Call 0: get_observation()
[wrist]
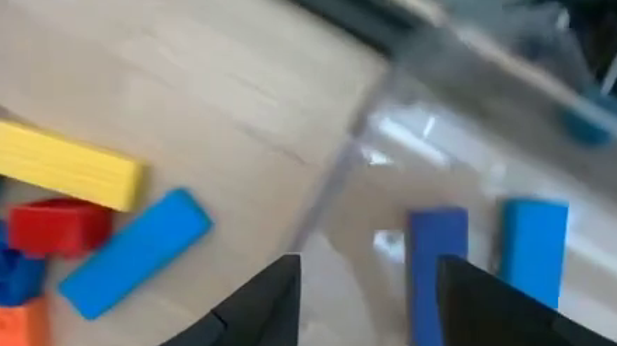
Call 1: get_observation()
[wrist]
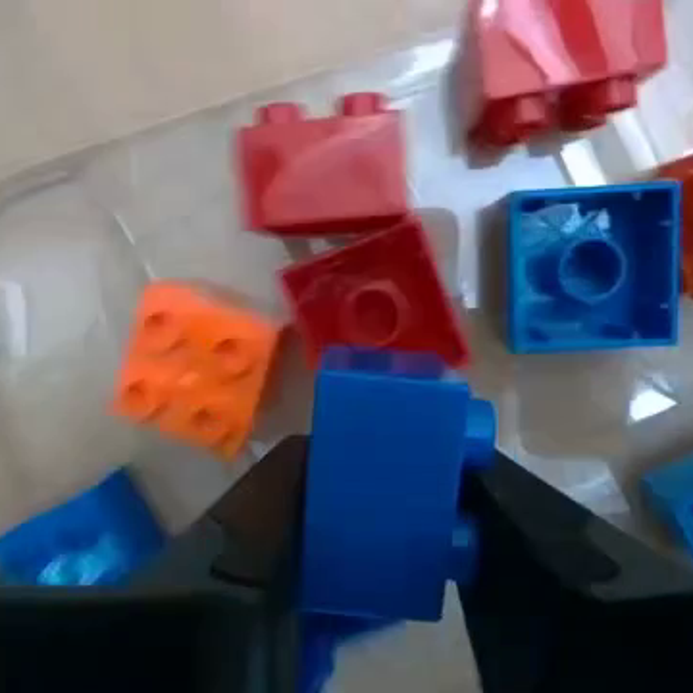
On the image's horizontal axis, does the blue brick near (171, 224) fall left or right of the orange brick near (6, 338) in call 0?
right

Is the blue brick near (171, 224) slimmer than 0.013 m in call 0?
nope

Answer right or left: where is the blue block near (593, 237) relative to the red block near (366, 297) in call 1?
right

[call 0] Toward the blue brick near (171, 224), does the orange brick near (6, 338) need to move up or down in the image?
up

